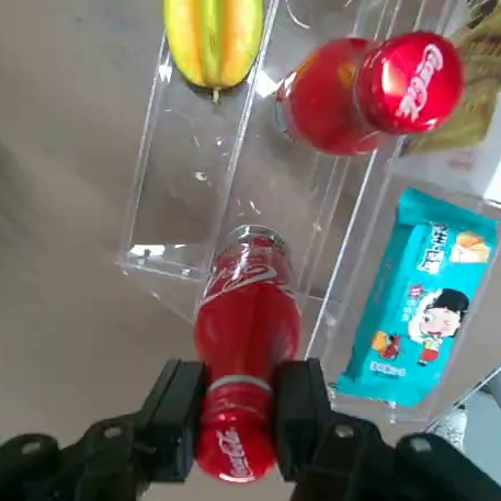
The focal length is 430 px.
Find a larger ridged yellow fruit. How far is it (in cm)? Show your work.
Location: (213, 15)
Edge pixels: (168, 40), (260, 40)
Size in the image = 260 - 168 = 92 px
Physical size ≈ 6.6 cm
Distance from the camera = focal length × physical size / size in the image = 430 × 6.6 / 92 = 30.8 cm
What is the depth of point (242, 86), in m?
0.358
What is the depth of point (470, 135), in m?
0.161
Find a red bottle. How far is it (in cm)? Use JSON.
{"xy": [359, 92], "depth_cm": 13.4}
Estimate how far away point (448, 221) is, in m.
0.211
